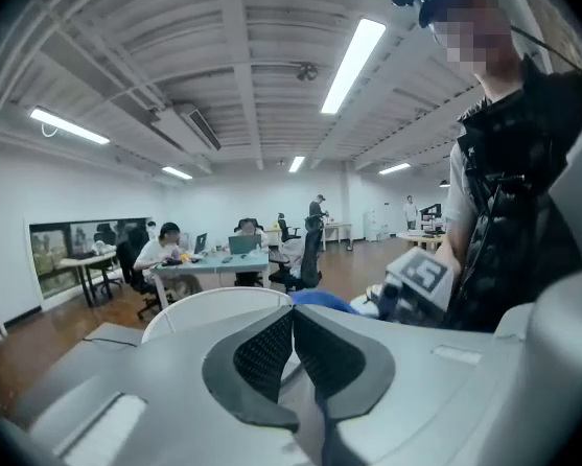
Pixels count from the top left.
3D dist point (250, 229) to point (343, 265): 2.16 m
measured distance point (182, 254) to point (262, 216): 3.63 m
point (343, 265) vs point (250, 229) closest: point (250, 229)
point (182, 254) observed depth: 1.37 m
